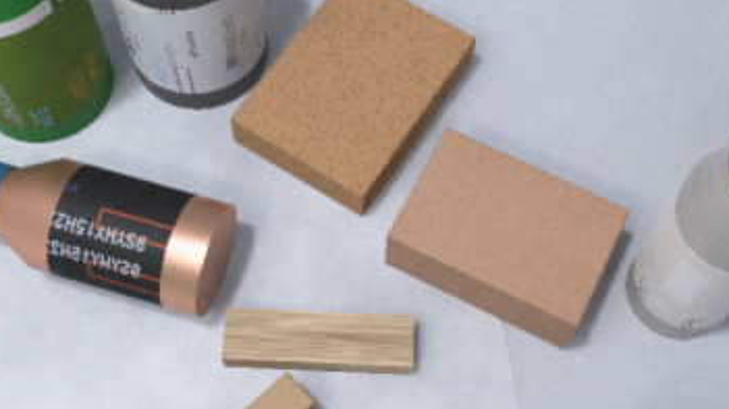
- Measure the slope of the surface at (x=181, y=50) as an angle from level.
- 90°.
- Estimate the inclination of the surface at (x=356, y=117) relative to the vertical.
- 90°.
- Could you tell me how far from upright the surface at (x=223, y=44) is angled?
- 0°.
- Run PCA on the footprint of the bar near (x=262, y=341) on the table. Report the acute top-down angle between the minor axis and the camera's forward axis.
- 2°.
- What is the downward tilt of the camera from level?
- 66°.
